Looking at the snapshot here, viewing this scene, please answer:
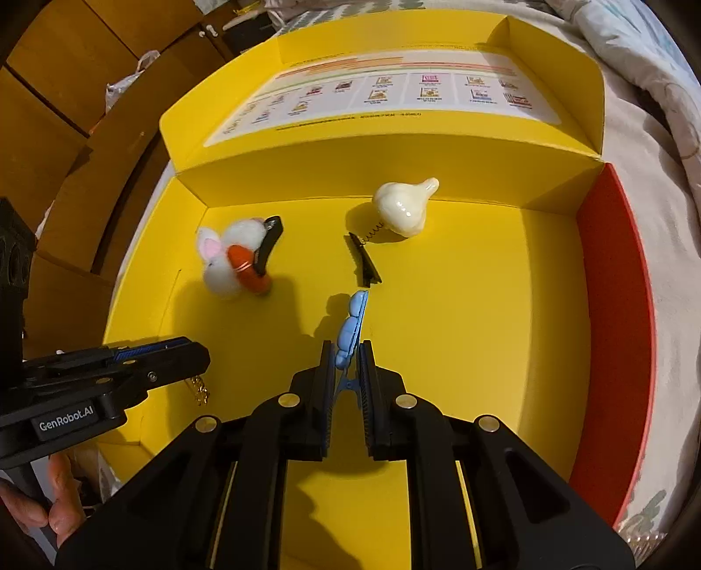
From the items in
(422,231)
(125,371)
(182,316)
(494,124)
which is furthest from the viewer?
(182,316)

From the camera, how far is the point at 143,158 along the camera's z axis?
0.664m

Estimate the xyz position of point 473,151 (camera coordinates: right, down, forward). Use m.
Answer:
(0.068, -0.069, 0.121)

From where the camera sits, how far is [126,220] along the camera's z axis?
2.209 ft

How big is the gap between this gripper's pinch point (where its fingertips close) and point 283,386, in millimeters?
46

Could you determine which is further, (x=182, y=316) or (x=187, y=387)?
(x=182, y=316)

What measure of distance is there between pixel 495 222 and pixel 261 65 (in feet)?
1.079

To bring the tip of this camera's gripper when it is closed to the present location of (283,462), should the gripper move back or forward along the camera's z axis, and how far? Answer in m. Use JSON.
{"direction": "back", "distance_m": 0.071}

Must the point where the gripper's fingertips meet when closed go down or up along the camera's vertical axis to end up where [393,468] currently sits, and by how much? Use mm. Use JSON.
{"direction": "down", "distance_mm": 55}

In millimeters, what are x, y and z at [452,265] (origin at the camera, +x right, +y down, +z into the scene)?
(59, -9, 142)

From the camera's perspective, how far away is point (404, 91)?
15.0cm

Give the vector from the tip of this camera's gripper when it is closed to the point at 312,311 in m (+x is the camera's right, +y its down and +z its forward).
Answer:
(-0.021, -0.019, 0.028)

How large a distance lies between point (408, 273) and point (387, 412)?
8.8cm

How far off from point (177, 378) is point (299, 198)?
0.486 feet

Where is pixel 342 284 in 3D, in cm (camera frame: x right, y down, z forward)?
(-0.2, 0.1, 15.8)

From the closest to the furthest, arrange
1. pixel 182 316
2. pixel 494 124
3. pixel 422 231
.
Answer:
1. pixel 494 124
2. pixel 422 231
3. pixel 182 316

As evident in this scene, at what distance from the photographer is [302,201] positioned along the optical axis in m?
0.195

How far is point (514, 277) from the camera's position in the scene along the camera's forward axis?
12.9 cm

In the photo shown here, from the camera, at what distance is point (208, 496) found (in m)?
0.044

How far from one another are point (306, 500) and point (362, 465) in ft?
0.137

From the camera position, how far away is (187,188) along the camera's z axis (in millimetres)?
211

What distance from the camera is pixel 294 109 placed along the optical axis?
0.177 metres

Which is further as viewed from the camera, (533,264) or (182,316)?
(182,316)

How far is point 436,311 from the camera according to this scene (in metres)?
0.135

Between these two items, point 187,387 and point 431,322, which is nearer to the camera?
point 431,322

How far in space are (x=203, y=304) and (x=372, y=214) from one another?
142 mm
